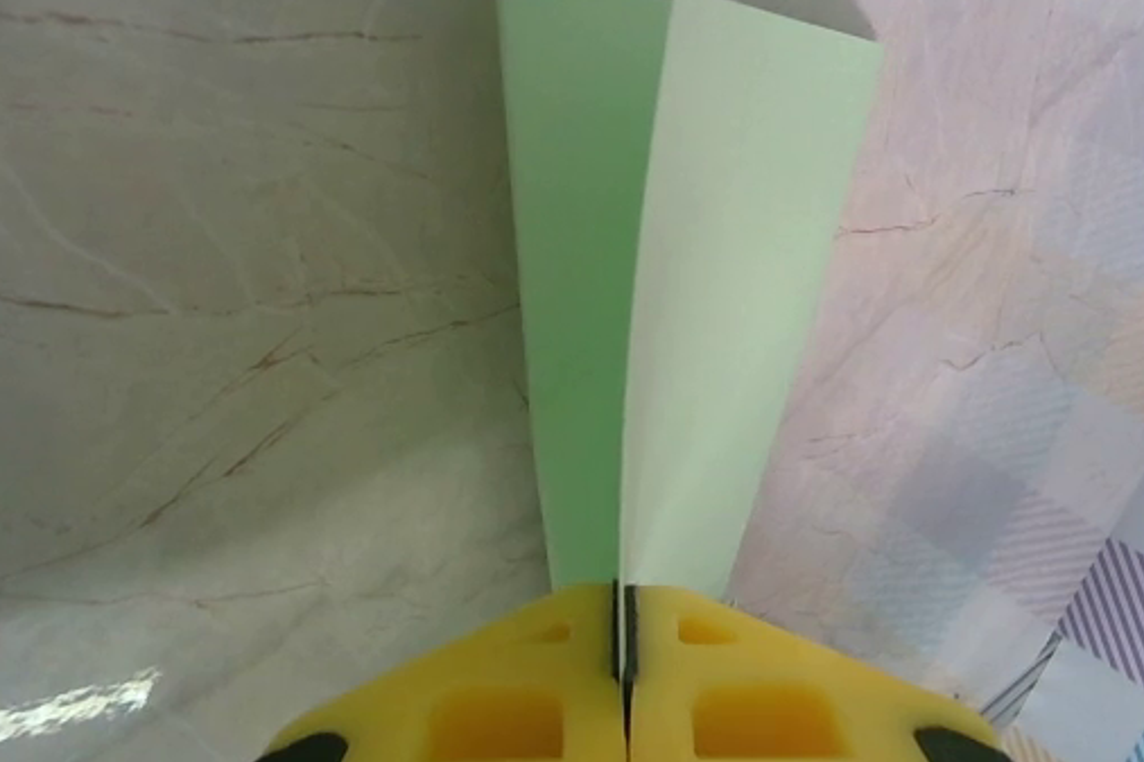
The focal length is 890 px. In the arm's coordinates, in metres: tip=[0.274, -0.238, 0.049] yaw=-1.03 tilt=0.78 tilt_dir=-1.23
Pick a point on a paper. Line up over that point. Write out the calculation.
Paper: pixel (659, 410)
Where the gripper would land: (443, 475)
Gap right in the picture ≈ 0.032 m
Gap up in the picture ≈ -0.004 m
Picture right, in the arm's axes = (cos(yaw), sin(yaw)) = (cos(-1.03), sin(-1.03)) = (0.515, -0.857)
Picture up, in the arm's axes = (-sin(yaw), cos(yaw)) = (0.857, 0.515)
Move = gap right · picture right + gap up · picture up = 0.032 · (0.515, -0.857) + (-0.004) · (0.857, 0.515) = (0.013, -0.029) m
Target = tip + move = (0.274, -0.238) + (0.013, -0.029) = (0.287, -0.267) m
Distance to move = √(0.013² + (-0.029)²) = 0.032 m
Lined up to begin with (within 0.02 m)? 0.032 ≥ 0.02, so no
